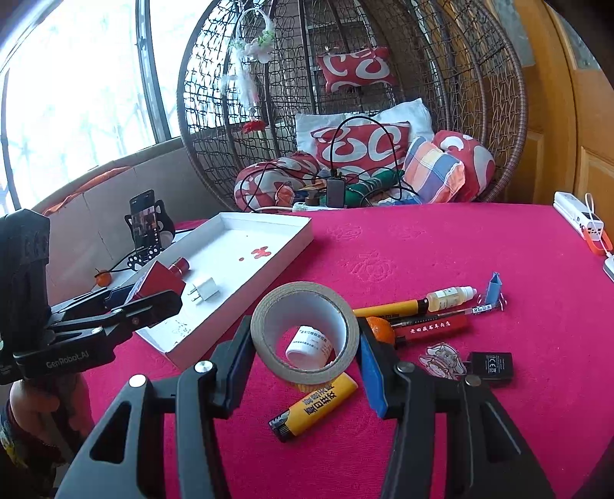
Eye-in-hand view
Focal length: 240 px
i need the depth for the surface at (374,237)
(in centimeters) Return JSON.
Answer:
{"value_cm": 36.7}
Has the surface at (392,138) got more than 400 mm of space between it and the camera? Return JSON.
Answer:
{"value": true}
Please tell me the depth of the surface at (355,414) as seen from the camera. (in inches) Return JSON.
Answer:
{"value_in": 6.1}
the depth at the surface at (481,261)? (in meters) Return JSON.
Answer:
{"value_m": 0.253}
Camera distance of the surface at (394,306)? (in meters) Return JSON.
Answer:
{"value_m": 0.214}
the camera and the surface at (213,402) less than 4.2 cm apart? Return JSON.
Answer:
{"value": false}
